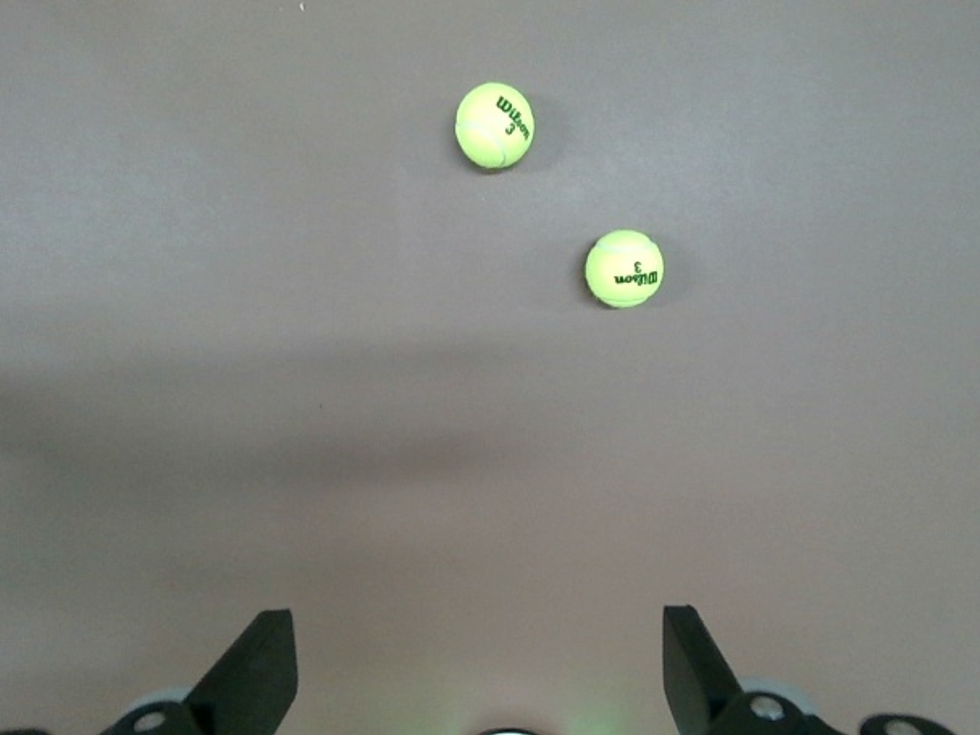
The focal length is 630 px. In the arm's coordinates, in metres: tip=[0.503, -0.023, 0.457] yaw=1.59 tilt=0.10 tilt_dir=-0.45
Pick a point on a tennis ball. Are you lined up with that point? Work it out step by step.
Tennis ball: pixel (493, 117)
Where the gripper would land: (526, 352)
Offset right in the picture: about -0.024 m
Offset up in the picture: about 0.206 m
Picture right, in the arm's axes = (cos(yaw), sin(yaw)) = (cos(1.59), sin(1.59)) = (-0.019, 1.000)
Picture up, in the arm's axes = (-sin(yaw), cos(yaw)) = (-1.000, -0.019)
Move = offset right * picture right + offset up * picture up = -0.024 * (-0.019, 1.000) + 0.206 * (-1.000, -0.019) = (-0.206, -0.028) m
Goal = tip + move = (0.503, -0.023) + (-0.206, -0.028) = (0.297, -0.051) m
Distance to move = sqrt((-0.206)^2 + (-0.028)^2) = 0.208 m
Lined up (within 0.02 m)? 0.208 >= 0.02, so no
